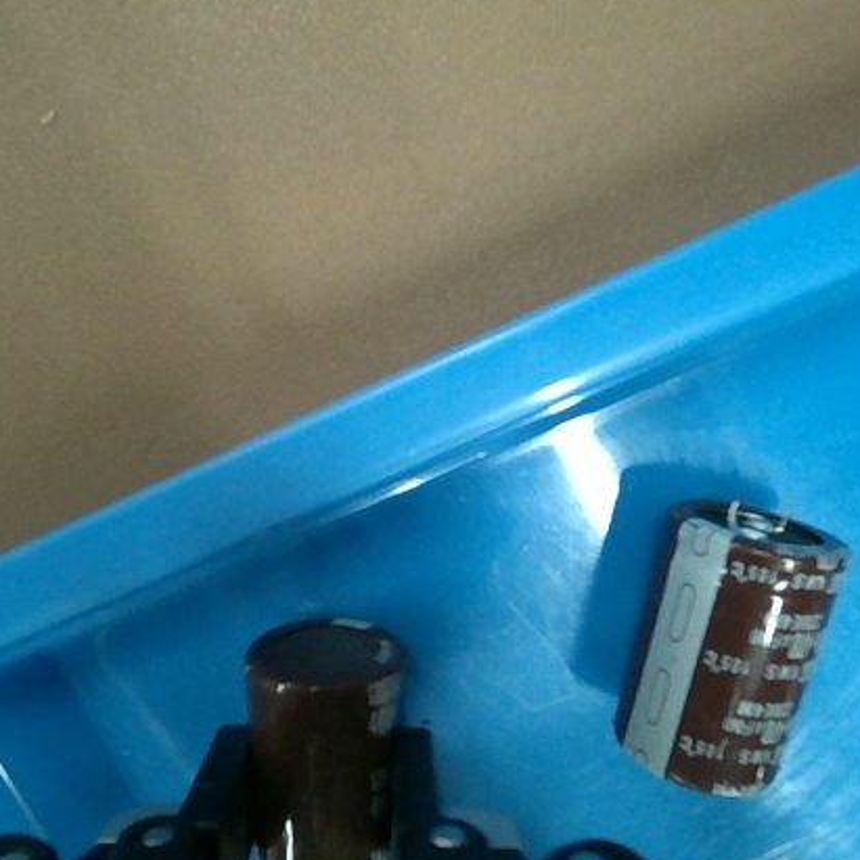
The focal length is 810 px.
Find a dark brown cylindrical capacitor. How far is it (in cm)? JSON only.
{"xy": [731, 639], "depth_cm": 13.4}
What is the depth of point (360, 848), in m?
0.142
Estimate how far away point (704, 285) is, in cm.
11.7
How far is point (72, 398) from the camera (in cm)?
15.3
